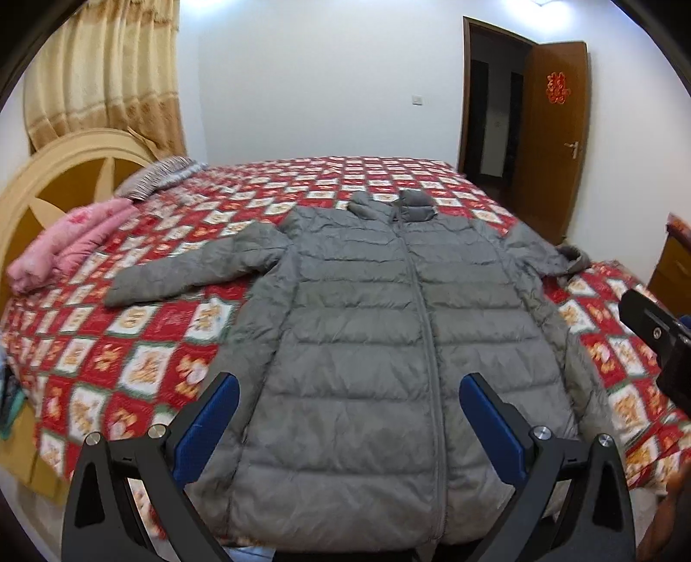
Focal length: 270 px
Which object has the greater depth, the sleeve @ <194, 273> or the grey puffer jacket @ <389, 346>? the sleeve
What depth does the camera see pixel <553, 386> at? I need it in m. around 0.232 meters
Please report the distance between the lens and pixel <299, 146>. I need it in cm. around 212.5 centimeters
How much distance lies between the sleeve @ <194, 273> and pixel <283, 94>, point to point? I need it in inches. around 88.9 inches
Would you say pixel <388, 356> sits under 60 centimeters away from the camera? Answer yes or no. yes
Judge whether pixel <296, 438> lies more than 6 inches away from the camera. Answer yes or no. yes
